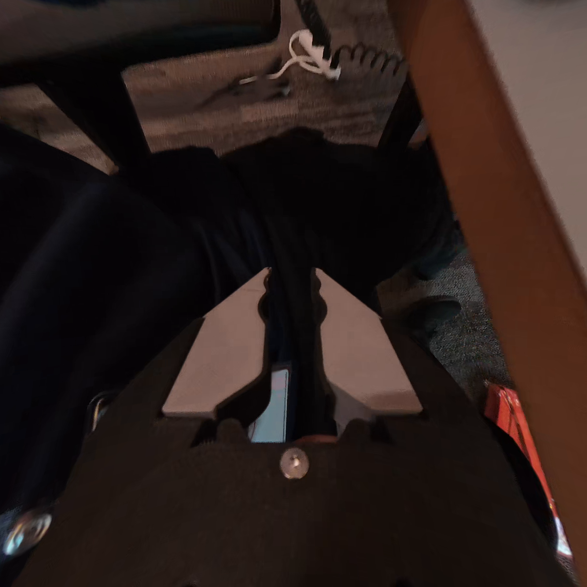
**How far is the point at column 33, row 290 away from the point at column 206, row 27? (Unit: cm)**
~14cm

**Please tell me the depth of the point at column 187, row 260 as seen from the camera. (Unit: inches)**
Roughly 6in.

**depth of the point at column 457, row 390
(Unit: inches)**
I'd say 3in.

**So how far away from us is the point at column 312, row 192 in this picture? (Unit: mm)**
233mm.

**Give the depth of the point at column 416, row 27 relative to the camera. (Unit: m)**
Depth: 0.10m.

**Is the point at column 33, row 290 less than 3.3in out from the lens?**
No

